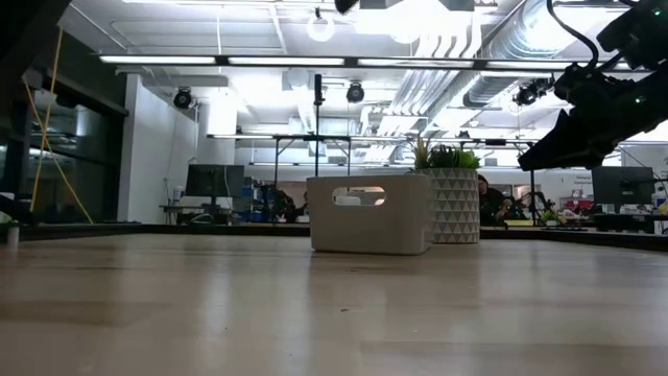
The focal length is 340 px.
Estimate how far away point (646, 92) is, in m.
0.384
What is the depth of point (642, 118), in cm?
38.8
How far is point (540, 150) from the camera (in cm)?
43.4
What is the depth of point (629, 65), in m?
0.410
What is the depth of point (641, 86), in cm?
39.0
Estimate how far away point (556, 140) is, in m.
0.424
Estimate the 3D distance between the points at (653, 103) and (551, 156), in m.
0.111
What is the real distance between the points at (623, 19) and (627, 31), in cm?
1.5
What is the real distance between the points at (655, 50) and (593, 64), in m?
0.057
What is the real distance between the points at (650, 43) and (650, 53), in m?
0.012
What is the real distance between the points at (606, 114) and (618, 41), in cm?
13.1
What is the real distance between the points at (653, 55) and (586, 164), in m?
0.140
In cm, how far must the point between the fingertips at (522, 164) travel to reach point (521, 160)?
1.9
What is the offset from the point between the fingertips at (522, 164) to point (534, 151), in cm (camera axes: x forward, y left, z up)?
-2.8, -0.1, 1.4
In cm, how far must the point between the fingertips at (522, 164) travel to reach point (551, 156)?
4.5
